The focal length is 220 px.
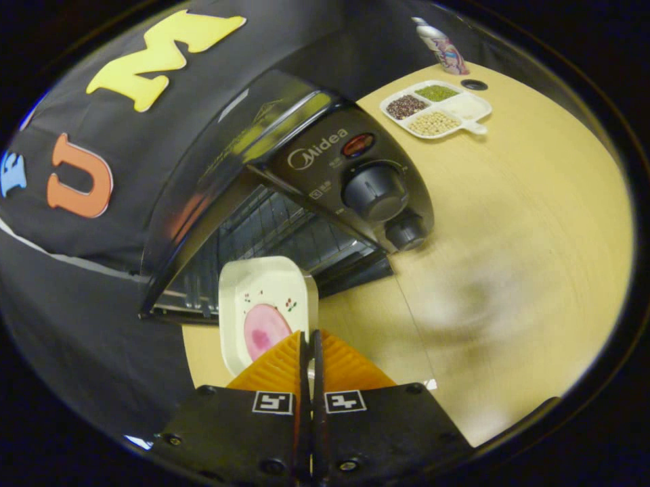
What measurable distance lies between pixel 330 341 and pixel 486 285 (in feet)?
0.580

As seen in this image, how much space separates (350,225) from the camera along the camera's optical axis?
0.507 ft

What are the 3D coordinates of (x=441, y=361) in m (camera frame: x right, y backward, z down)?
(0.129, -0.178, 0.141)

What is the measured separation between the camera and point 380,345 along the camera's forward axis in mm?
225

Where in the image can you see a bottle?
(441,47)

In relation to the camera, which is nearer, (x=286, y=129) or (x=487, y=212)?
(x=286, y=129)

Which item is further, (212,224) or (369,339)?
(369,339)

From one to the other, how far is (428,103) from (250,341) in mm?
469

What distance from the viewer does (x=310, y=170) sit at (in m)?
0.099

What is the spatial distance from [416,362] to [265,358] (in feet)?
0.591

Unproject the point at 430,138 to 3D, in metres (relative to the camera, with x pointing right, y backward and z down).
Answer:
(0.164, -0.267, -0.178)

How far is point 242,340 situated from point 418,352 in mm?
193

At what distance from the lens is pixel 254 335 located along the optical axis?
0.605 ft

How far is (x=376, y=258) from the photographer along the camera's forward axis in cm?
23.3

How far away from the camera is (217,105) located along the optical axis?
1.064ft

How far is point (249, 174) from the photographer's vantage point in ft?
0.311

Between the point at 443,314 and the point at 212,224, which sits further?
the point at 443,314

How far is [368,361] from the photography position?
0.100 metres
